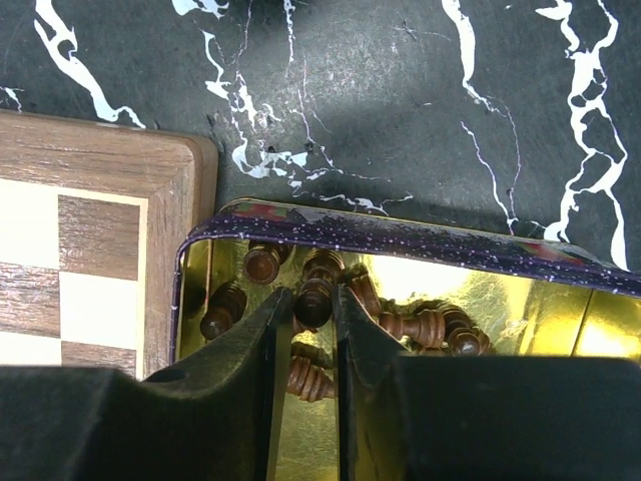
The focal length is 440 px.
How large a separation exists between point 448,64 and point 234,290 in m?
0.128

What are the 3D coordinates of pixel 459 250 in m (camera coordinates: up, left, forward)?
(-0.003, -0.046, 0.143)

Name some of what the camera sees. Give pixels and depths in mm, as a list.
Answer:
- tray [409, 252]: 137 mm

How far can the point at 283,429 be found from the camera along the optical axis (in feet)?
0.688

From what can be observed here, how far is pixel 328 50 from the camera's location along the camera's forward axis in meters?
0.171

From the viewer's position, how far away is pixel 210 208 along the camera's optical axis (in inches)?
7.07

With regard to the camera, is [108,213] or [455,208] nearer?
[108,213]

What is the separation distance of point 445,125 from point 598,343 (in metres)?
0.115

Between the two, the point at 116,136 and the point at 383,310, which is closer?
the point at 116,136

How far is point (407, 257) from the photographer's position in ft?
0.445

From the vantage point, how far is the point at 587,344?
0.190m

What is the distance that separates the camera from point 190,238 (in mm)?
135

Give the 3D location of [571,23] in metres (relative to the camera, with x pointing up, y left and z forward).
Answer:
(0.085, -0.098, 0.166)

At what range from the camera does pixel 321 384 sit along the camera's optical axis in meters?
0.189

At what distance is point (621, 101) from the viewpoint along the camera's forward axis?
0.173 m

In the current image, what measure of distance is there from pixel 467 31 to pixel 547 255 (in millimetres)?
92

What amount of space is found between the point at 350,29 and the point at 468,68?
0.049 m

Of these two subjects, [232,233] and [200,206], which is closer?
[232,233]
